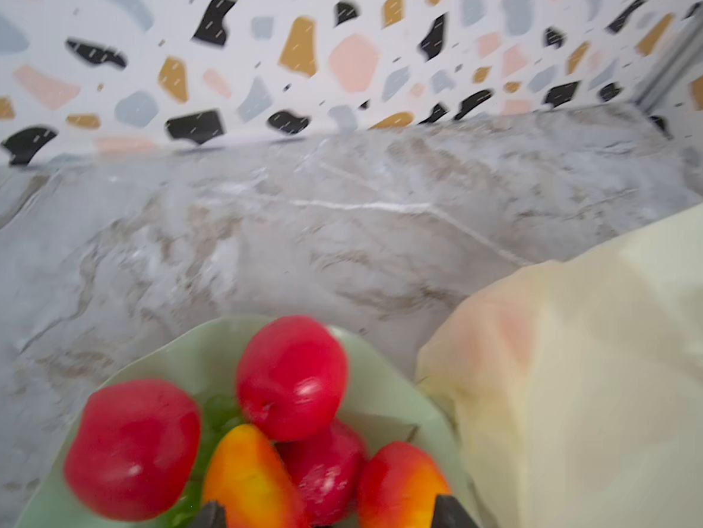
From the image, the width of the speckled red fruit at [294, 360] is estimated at 5.8 cm.
